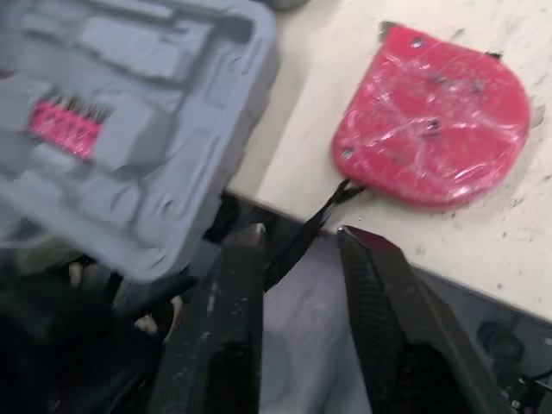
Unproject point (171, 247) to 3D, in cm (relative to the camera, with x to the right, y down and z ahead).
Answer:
(-4.1, 1.5, 13.3)

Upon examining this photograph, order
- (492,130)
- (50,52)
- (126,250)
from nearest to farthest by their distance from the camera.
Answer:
(492,130) → (126,250) → (50,52)

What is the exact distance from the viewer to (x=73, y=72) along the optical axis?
177mm

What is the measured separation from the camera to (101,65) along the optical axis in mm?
171

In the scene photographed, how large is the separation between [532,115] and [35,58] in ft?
0.806

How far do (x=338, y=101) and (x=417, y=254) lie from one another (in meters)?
0.068

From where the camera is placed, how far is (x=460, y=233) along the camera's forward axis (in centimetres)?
11.9

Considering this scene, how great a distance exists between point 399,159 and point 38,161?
0.173 metres

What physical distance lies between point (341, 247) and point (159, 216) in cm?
8.5

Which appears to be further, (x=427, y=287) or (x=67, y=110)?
(x=67, y=110)

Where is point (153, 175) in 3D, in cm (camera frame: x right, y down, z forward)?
(-5.5, -1.6, 15.2)

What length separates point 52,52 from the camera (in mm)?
187

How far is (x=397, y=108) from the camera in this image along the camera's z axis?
116 millimetres

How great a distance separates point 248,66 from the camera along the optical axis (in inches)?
5.07

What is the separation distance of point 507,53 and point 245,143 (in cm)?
10.5

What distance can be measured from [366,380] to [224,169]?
0.091 m

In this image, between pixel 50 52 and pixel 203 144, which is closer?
pixel 203 144

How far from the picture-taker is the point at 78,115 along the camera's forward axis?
0.537 ft

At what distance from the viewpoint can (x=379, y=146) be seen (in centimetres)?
11.5

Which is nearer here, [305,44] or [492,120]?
[492,120]

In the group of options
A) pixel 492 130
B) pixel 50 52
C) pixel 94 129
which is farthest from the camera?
pixel 50 52

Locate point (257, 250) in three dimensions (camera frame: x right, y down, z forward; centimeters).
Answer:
(-0.4, 0.9, 8.1)

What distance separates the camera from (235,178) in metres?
0.147
